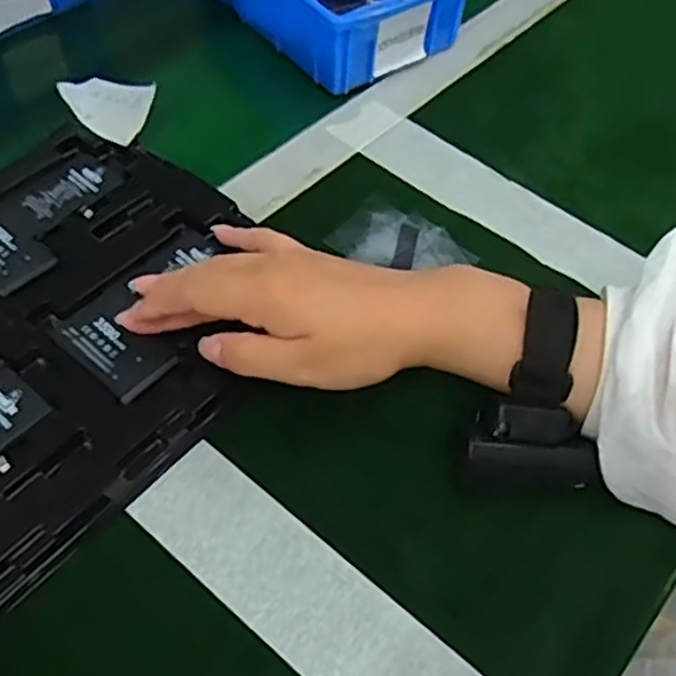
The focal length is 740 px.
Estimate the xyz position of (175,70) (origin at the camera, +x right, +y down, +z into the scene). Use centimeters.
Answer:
(-15.4, -25.3, 71.4)

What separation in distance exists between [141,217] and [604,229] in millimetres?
290

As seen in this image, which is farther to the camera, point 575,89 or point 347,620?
point 575,89

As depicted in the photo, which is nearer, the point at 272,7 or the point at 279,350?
the point at 279,350

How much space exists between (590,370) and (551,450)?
4.2 cm

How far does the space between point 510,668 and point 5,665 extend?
20.7cm

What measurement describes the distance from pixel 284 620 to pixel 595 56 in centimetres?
51.2

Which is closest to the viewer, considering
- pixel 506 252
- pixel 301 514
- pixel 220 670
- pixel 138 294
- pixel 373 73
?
pixel 220 670

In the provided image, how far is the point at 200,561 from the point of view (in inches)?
13.20

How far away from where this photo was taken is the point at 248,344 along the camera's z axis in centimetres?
34.4

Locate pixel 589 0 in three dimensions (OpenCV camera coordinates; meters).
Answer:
(0.216, -0.289, 0.644)

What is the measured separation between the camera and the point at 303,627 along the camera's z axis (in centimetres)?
32.1

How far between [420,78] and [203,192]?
22.3 centimetres

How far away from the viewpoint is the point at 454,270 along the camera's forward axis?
0.363m

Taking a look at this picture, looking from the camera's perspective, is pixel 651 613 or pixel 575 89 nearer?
pixel 651 613

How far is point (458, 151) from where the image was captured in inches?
20.12

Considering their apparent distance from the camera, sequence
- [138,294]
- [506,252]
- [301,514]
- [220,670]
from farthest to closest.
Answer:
[506,252], [138,294], [301,514], [220,670]

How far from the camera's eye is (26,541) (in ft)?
1.043

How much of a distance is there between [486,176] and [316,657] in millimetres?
326

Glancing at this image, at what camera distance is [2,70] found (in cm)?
57.1

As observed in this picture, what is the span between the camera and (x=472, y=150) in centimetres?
51.2

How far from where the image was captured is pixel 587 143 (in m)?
0.528

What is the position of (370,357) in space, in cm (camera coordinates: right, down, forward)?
(1.5, 0.9, 34.2)
